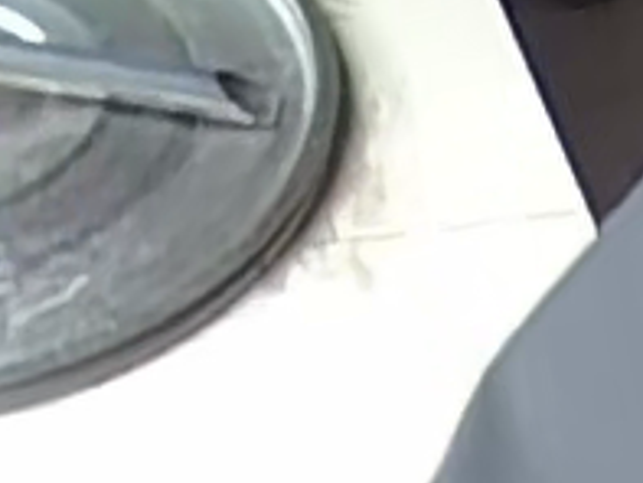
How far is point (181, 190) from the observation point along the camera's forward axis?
94.8 centimetres

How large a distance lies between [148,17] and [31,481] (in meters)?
0.312

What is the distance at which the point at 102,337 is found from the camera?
0.859m

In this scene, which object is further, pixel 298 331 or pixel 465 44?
pixel 465 44

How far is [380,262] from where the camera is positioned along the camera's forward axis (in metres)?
0.914

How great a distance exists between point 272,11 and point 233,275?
213 mm

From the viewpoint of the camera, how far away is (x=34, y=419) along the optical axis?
849mm

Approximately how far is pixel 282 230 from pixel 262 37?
0.166 meters

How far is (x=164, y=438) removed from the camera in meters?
0.884

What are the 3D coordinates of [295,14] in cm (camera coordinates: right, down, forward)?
(-1.5, -12.6, 104.1)

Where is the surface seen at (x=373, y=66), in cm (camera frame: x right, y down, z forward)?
(2.8, -9.4, 101.8)

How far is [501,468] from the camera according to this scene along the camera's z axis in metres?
0.301

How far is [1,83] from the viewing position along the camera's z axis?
969 millimetres

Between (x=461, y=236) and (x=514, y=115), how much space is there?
81 millimetres

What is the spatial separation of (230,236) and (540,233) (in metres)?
0.149

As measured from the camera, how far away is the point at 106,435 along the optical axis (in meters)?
0.869

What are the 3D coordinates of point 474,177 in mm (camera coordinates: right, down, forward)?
(75, -32, 939)

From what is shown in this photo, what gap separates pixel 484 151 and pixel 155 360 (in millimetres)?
206

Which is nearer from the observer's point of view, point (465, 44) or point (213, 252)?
point (213, 252)

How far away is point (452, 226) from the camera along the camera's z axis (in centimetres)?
92.0
